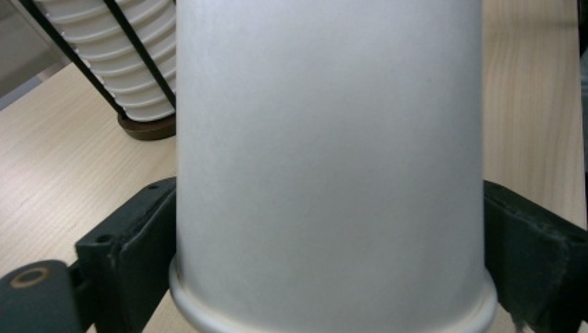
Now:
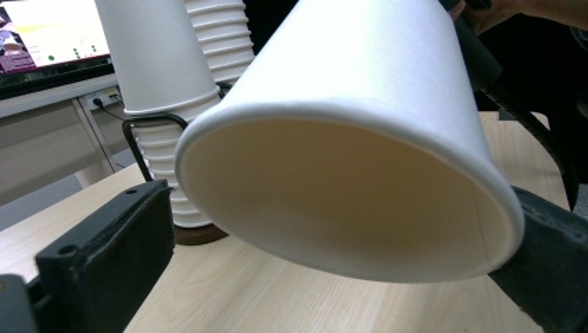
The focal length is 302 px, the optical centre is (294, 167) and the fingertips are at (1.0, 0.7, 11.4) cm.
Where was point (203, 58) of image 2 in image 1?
out of view
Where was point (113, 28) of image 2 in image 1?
out of view
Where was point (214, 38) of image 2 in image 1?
out of view
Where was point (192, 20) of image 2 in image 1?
out of view
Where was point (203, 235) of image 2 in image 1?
[161, 128]
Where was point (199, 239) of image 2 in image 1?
[158, 133]
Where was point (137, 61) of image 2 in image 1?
out of view
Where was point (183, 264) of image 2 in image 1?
[147, 161]
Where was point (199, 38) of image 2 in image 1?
out of view
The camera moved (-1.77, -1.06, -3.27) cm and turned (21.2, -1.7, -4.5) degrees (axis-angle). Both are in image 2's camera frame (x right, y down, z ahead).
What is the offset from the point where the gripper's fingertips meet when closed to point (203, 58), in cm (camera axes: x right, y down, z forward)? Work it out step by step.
Same point in image 1: out of view, so can't triangulate
Depth by eye ≈ 26.6 cm
Right of the camera = (x - centre x) * depth / focal length = (203 - 294) * 26.6 / 302 = -8.0 cm
Down from the camera = (y - centre y) * depth / focal length = (58 - 167) * 26.6 / 302 = -9.6 cm
From the fingertips = (right, down, depth) - fingertips = (-8.0, -9.6, 26.6) - (1.0, 0.7, 11.4) = (-9.0, -10.3, 15.2) cm
Is that point where the fingertips would close? no
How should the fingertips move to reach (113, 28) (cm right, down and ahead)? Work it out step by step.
Same point in image 1: out of view, so can't triangulate
Depth by eye ≈ 22.9 cm
Right of the camera ≈ -13.9 cm
Down from the camera ≈ -10.6 cm
From the fingertips = (right, down, depth) - fingertips = (-13.9, -10.6, 22.9) - (1.0, 0.7, 11.4) = (-14.9, -11.3, 11.5) cm
Is that point where the fingertips would close? no
